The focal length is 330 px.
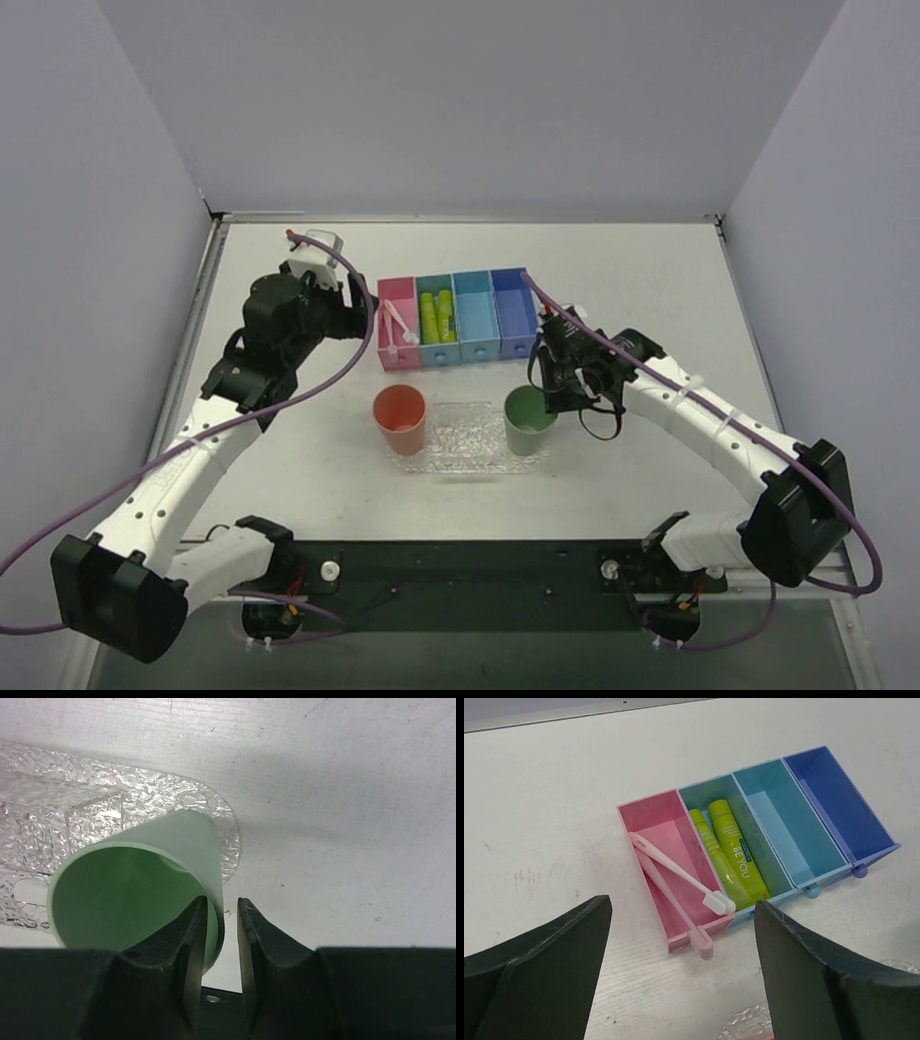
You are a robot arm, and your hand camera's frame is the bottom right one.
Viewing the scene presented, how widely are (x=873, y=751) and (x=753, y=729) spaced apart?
0.207 meters

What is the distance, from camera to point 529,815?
0.441 meters

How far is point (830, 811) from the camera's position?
48.1 centimetres

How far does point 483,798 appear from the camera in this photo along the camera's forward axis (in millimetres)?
443

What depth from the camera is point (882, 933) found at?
42.9 centimetres

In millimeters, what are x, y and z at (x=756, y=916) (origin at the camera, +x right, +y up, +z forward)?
(28, -21, 145)

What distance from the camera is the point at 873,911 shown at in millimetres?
440

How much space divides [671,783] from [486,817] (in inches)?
9.94

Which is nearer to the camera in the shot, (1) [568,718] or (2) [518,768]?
(2) [518,768]

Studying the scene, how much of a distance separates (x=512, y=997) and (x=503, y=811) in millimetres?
438

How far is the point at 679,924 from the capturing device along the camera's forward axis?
397 millimetres

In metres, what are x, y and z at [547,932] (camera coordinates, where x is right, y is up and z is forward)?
(-0.043, -0.019, 0.099)

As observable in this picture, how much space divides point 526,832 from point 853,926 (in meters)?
0.442

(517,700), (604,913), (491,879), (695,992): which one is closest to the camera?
(604,913)

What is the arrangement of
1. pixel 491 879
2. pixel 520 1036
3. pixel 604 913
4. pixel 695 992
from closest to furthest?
pixel 520 1036 → pixel 604 913 → pixel 695 992 → pixel 491 879

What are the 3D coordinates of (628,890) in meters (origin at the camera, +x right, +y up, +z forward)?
(-0.079, -0.027, 0.415)

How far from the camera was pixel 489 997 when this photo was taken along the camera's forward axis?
0.063 meters

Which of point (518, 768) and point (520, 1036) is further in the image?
point (518, 768)

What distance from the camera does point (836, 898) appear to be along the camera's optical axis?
44.2 centimetres

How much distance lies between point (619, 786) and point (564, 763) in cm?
8.9

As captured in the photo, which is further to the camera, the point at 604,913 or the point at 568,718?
the point at 568,718

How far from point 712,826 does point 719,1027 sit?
0.248 m

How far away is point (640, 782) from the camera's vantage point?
0.479 meters
